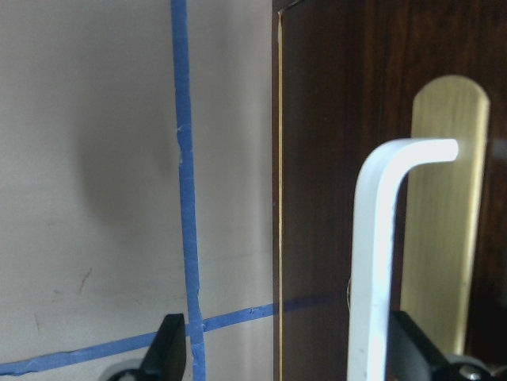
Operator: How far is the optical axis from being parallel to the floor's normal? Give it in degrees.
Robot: 24
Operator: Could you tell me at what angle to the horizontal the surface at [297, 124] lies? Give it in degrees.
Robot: 90
